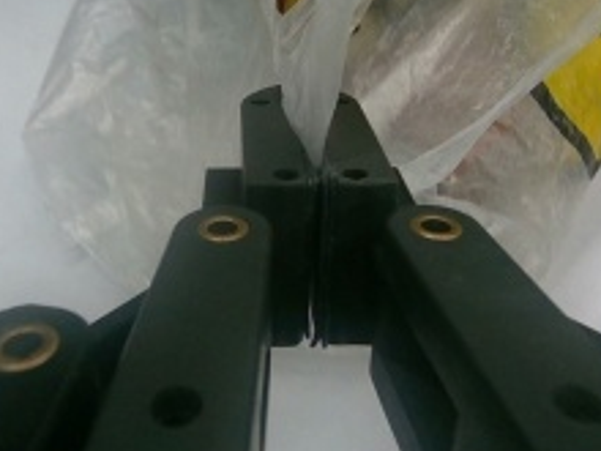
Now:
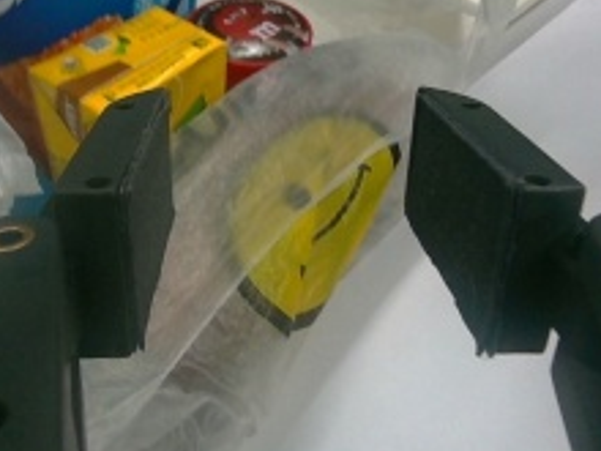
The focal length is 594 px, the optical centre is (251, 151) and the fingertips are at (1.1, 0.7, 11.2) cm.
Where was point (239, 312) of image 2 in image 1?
[538, 128]
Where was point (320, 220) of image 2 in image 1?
out of view
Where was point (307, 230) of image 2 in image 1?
out of view
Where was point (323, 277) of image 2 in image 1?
out of view
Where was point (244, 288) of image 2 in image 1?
[547, 104]
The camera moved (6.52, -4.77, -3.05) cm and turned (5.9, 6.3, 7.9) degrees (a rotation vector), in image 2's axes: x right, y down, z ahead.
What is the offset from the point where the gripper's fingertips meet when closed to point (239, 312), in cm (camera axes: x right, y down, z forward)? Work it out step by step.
Same point in image 1: (538, 128)
Lens distortion: small
With the camera's turn undone = (538, 128) rotated by (-5.9, -6.3, -7.9) degrees = (459, 156)
Shift in x = 459 − 239 = 220 px
Pixels from centre = 459 − 251 = 208 px
Depth = (focal length × move right − pixels from centre × move ahead) / shift = (594 × 6.52 − 208 × (-3.05)) / 220 = (3872.88 − (-634.4)) / 220 = 4507.28 / 220 = 20.5 cm
Right of the camera = (x − centre x) × depth / focal length = (239 − 251) × 20.5 / 594 = -0.4 cm
Down from the camera = (y − centre y) × depth / focal length = (312 − 151) × 20.5 / 594 = 5.6 cm
Offset = (right, down, depth) − fingertips = (-0.4, 5.6, 20.5) − (1.1, 0.7, 11.2) = (-1.5, 4.9, 9.3) cm
Would closing now pinch that exact spot? no
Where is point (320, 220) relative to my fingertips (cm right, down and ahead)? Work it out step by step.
Same point in image 1: out of view, so can't triangulate
Estimated depth ≈ 22.9 cm
Right of the camera = (x − centre x) × depth / focal length = (320 − 251) × 22.9 / 594 = 2.7 cm
Down from the camera = (y − centre y) × depth / focal length = (220 − 151) × 22.9 / 594 = 2.7 cm
Offset = (right, down, depth) − fingertips = (2.7, 2.7, 22.9) − (1.1, 0.7, 11.2) = (1.6, 2.0, 11.7) cm
Would closing now pinch that exact spot? no
